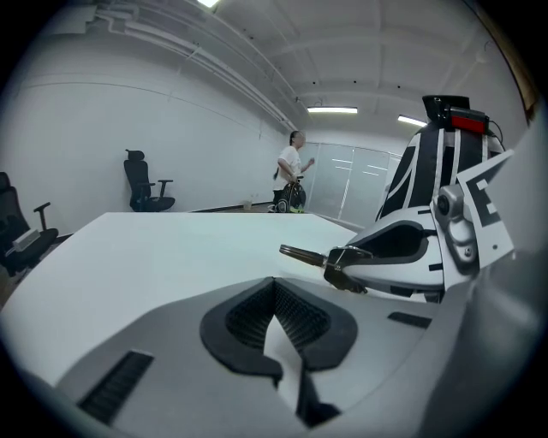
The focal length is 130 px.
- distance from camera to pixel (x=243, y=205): 3.52 meters
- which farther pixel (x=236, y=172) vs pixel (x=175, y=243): Pixel (x=236, y=172)
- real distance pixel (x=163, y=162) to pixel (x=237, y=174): 1.69 meters
